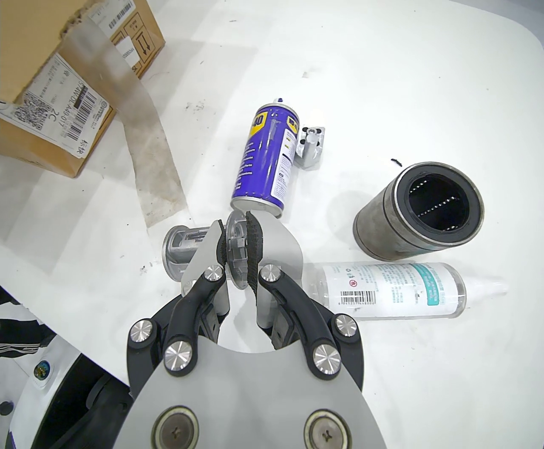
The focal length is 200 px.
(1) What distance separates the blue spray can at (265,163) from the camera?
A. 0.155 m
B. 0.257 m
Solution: A
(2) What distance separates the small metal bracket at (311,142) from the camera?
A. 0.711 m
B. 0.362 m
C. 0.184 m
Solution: C
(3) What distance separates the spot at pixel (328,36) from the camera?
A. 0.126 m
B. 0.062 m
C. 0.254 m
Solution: C
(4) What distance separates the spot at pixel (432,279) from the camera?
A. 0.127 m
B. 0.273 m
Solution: A
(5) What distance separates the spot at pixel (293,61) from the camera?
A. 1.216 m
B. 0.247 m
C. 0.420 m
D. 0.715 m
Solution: B
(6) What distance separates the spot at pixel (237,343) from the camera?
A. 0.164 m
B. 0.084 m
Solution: A
